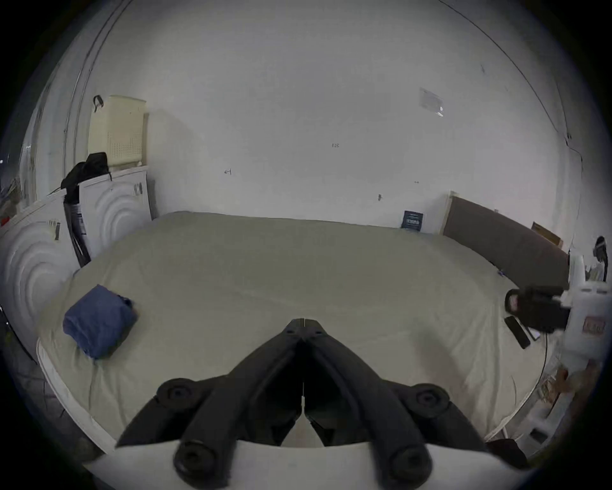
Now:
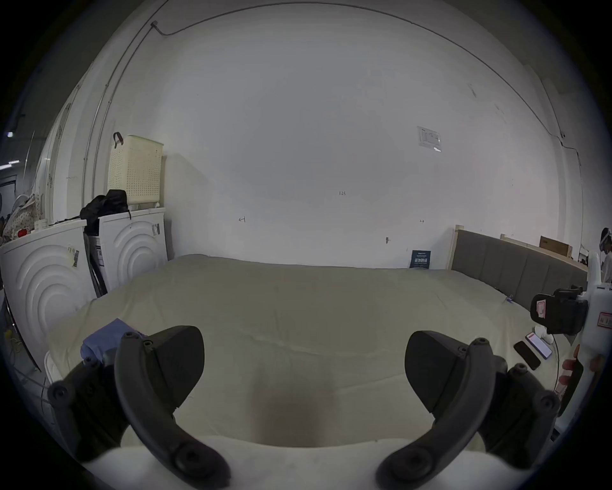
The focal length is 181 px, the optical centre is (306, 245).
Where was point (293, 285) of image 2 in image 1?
[281, 238]
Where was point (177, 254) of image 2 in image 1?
[161, 212]
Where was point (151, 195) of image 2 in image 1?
[133, 154]
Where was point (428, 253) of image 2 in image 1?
[421, 215]
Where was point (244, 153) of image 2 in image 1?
[232, 103]
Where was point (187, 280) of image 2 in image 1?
[171, 237]
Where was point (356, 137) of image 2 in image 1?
[353, 91]
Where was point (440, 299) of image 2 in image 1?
[432, 261]
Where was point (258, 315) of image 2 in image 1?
[244, 269]
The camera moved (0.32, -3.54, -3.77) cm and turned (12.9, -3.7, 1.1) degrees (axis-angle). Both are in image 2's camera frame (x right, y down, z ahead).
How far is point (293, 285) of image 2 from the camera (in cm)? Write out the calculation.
In image 1: (281, 238)
Lens distortion: small
Corrected for the turn = (281, 238) rotated by (-12.9, 3.7, -1.1) degrees = (293, 279)
Disparity in y = 279 − 285 = -6 px, too small to triangulate
Depth by eye ≈ 81.8 cm
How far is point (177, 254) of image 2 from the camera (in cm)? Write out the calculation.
In image 1: (161, 212)
Lens distortion: too large to triangulate
Depth by eye ≈ 120.0 cm
